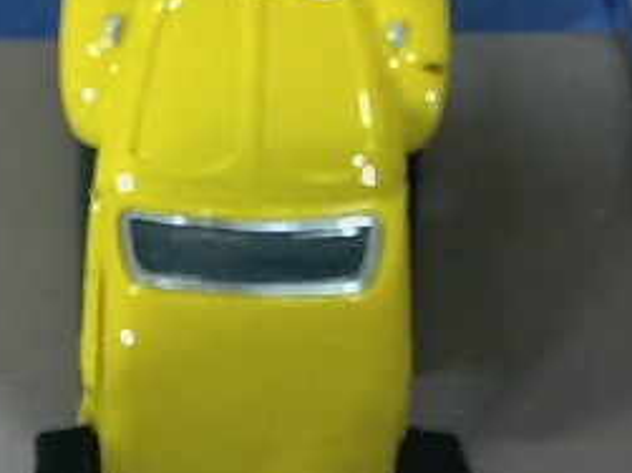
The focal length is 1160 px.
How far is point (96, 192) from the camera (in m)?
0.14
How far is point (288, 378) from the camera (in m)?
0.14
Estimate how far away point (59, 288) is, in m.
0.17
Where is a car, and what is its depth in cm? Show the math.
Position in the image: (253, 267)
Opposite edges: (86, 279), (409, 279)
Size in pixels = 409 - 86 = 323 px
True size ~ 3.8 cm
Depth = focal length * true size / size in pixels = 1160 * 3.8 / 323 = 13.6 cm
